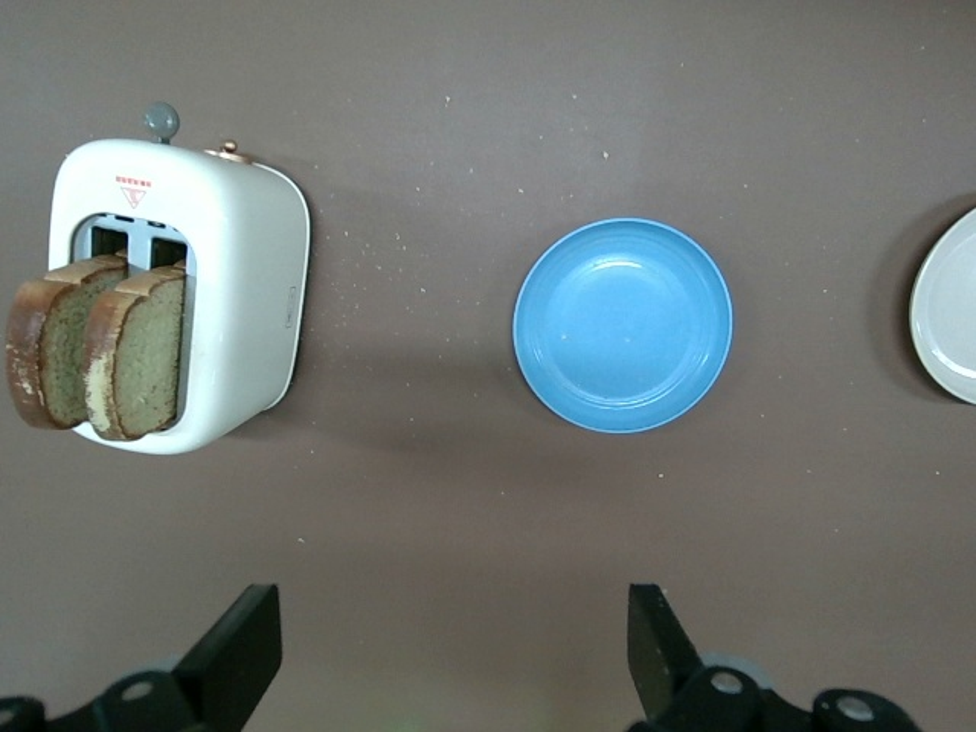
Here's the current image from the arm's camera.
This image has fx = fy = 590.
Input: Up or down in the image to point at the blue plate at (621, 331)?
Output: up
Input: Up or down in the image to point at the bread slice at (49, 313)?
Output: up
Input: Would moving the gripper 8 inches in its pointing direction leave it still before the blue plate at (621, 331)?
Output: yes
Input: what's the side-to-side gap from the fingers to the blue plate at (621, 331)
Use inches. Positive means right.
Output: 5.1
Input: which way to nudge the arm for the bread slice at (49, 313), left or right
Output: left
